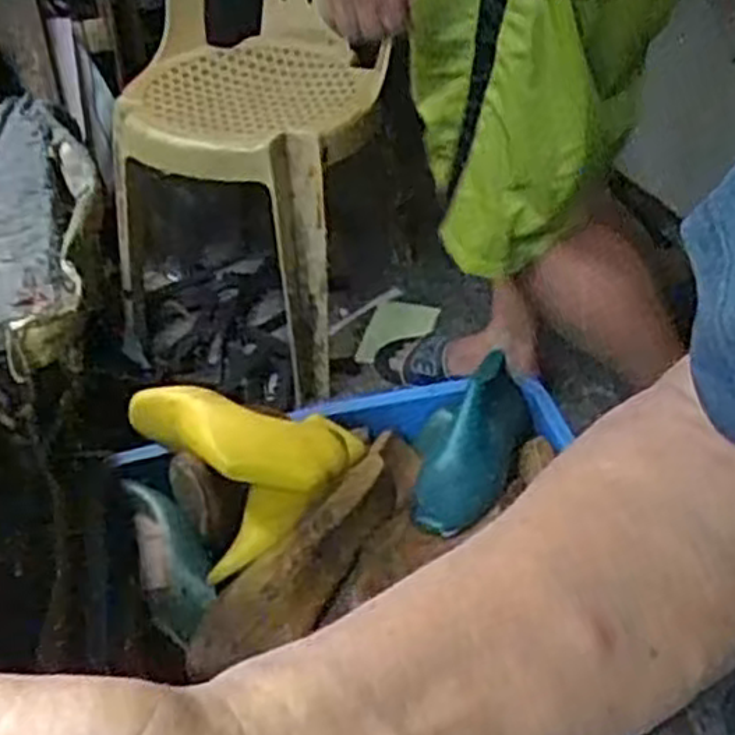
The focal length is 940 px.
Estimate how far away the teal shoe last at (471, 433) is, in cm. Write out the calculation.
Edge pixels: (504, 356), (419, 527)
Actual size ≈ 19.2 cm
Size in pixels = √((504 - 419)² + (527 - 356)²) = 191 px
Depth = focal length · actual size / size in pixels = 940 · 19.2 / 191 = 94.5 cm
